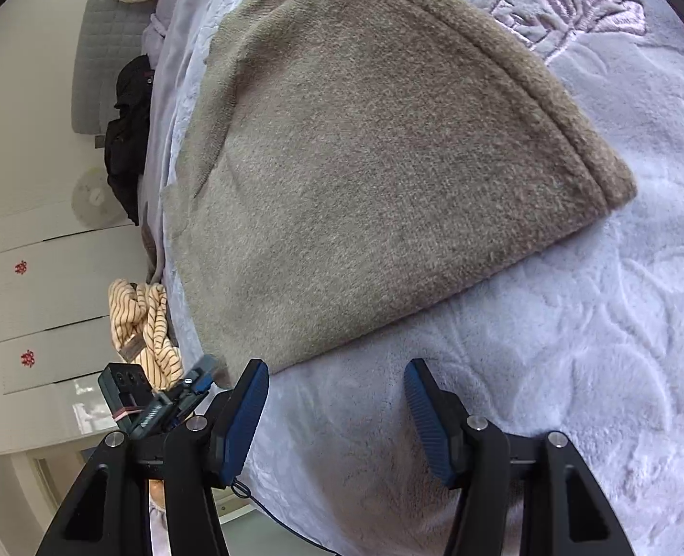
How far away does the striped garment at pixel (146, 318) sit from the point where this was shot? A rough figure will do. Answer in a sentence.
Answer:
The photo places the striped garment at pixel (146, 318) at a depth of 27 inches.
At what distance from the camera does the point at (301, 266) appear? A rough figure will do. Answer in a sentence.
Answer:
Judging by eye, the point at (301, 266) is 6 inches from the camera.
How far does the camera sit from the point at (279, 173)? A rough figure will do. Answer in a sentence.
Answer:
The distance between the lens and the point at (279, 173) is 6 inches.
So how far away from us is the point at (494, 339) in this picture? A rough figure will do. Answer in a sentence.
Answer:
The estimated depth of the point at (494, 339) from the camera is 3 inches.
